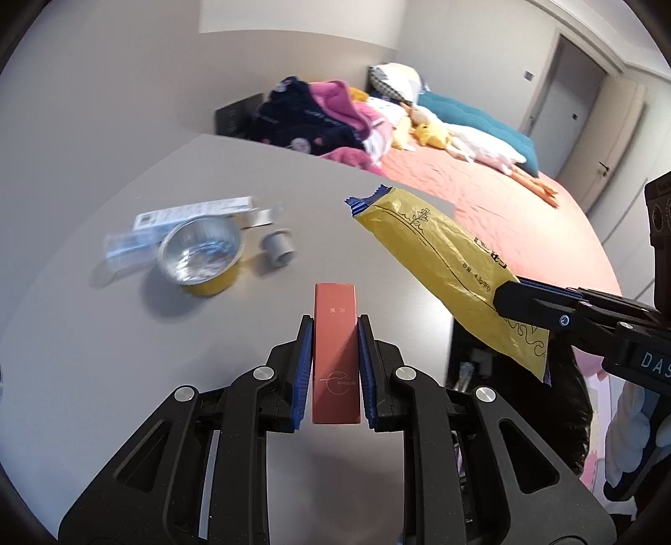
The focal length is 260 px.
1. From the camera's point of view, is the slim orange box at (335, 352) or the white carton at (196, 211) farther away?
white carton
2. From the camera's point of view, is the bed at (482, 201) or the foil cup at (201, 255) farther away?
bed
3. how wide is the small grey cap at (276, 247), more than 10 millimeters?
Yes.
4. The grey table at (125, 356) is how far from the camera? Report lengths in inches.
6.2
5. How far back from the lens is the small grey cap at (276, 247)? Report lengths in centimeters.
23.3
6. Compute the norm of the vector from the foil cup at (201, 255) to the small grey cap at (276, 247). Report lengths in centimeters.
8.3
